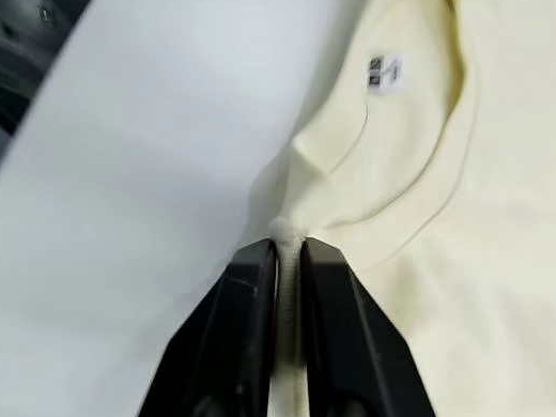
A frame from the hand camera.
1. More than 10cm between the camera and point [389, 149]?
Yes
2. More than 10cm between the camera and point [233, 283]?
No
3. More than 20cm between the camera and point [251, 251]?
No
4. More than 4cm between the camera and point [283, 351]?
Yes
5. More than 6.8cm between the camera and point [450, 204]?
Yes
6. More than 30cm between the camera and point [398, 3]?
No
